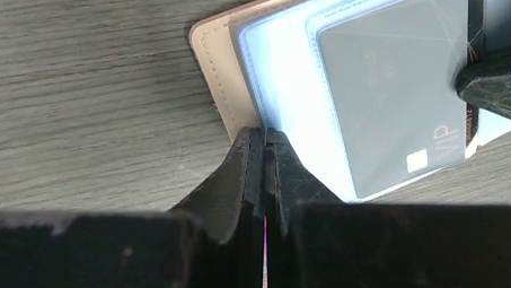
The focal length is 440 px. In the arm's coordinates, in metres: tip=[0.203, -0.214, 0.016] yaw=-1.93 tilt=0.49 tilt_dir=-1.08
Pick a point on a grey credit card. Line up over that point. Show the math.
Grey credit card: pixel (393, 60)
Spot straight below the gripper: (262, 137)
Error right in the image ~ 0.046 m
Error up in the image ~ 0.023 m
Image right, in the arm's axes = (cos(yaw), sin(yaw)) = (cos(-1.93), sin(-1.93)) = (-0.352, -0.936)
Image up, in the arm's axes = (-sin(yaw), cos(yaw)) = (0.936, -0.352)
Move = error right * image right + error up * image up = 0.046 * (-0.352, -0.936) + 0.023 * (0.936, -0.352) = (0.005, -0.051) m
Goal = tip + move = (0.203, -0.214) + (0.005, -0.051) = (0.208, -0.265) m
Distance to move = sqrt(0.005**2 + (-0.051)**2) = 0.051 m
Already lined up (within 0.02 m)? 0.051 >= 0.02, so no
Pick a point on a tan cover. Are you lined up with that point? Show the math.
Tan cover: pixel (210, 37)
Spot straight below the gripper: (262, 137)
Error right in the image ~ -0.015 m
Error up in the image ~ 0.037 m
Image right, in the arm's axes = (cos(yaw), sin(yaw)) = (cos(-1.93), sin(-1.93)) = (-0.352, -0.936)
Image up, in the arm's axes = (-sin(yaw), cos(yaw)) = (0.936, -0.352)
Move = error right * image right + error up * image up = -0.015 * (-0.352, -0.936) + 0.037 * (0.936, -0.352) = (0.040, 0.001) m
Goal = tip + move = (0.203, -0.214) + (0.040, 0.001) = (0.243, -0.213) m
Distance to move = sqrt(0.040**2 + 0.001**2) = 0.040 m
Lined up (within 0.02 m)? 0.040 >= 0.02, so no
